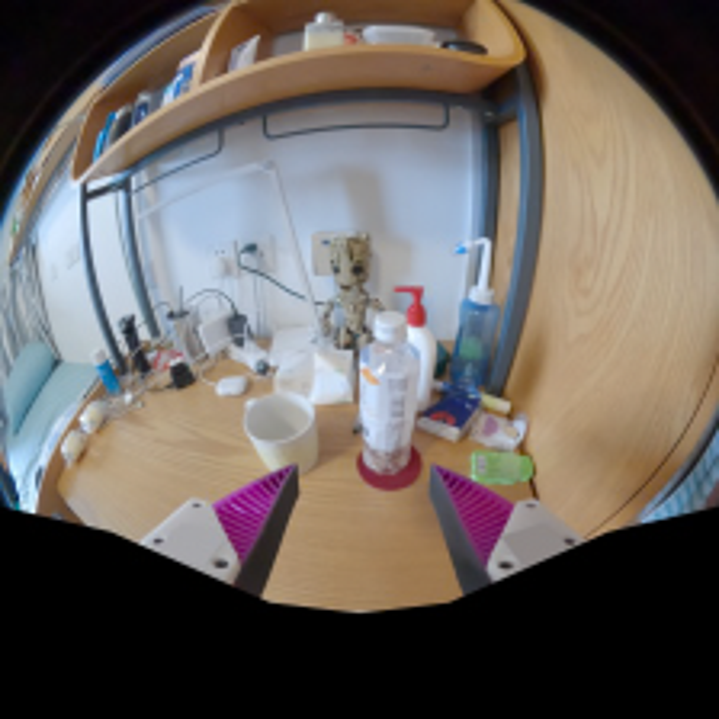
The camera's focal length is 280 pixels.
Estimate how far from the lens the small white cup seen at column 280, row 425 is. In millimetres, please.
approx. 377 mm

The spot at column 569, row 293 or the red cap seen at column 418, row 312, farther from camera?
the red cap seen at column 418, row 312

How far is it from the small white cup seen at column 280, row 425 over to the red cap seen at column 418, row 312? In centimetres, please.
approx. 24.3 cm

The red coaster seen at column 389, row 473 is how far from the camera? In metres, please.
approx. 0.334 m

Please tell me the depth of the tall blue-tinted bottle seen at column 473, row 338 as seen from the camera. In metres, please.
approx. 0.408 m

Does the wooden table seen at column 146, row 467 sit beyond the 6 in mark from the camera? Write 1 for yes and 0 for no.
1

